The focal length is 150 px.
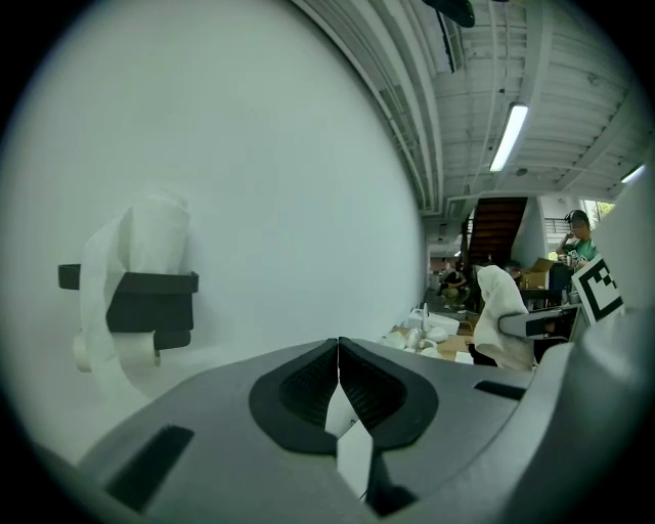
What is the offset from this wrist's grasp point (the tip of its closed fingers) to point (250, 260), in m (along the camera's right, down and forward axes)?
(-0.167, -0.057, 0.175)

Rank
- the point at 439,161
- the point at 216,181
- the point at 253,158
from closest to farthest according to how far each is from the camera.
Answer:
the point at 216,181 → the point at 253,158 → the point at 439,161

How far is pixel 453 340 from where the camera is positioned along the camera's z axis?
0.87 m

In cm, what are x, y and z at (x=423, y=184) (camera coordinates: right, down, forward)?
(154.3, -130.8, 221.9)

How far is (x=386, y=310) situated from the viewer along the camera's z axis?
1013 millimetres

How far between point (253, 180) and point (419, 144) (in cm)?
202.1

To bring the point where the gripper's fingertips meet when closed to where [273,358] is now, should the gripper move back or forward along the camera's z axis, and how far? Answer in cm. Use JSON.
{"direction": "back", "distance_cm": 3.3}

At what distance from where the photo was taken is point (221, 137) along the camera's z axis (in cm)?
21.4

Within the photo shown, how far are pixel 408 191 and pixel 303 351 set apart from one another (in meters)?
2.39

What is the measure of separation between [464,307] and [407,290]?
2.50 metres

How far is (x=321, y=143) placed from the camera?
0.45 m

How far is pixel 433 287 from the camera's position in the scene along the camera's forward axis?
14.743 ft

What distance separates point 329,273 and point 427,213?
371.8 cm

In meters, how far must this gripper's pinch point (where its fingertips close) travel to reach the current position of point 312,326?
0.35

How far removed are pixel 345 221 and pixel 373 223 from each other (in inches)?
11.34

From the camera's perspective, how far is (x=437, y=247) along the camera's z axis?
4.27 metres

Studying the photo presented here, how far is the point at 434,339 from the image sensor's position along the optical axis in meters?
0.89

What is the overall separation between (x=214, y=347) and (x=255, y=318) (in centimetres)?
9.7

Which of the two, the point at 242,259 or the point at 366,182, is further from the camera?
the point at 366,182

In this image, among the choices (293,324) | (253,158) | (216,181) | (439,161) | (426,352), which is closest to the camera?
(216,181)

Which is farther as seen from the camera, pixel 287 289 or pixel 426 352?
pixel 426 352

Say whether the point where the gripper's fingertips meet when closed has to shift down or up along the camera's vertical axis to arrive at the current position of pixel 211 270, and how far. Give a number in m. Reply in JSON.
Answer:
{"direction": "up", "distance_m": 0.039}

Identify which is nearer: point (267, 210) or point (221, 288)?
point (221, 288)

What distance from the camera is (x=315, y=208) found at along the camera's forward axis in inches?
17.16

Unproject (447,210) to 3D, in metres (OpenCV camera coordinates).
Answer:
(2.788, -1.252, 3.097)

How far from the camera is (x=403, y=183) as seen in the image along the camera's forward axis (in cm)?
164.8

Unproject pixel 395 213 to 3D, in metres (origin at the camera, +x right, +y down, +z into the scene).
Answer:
(0.545, -0.417, 1.225)
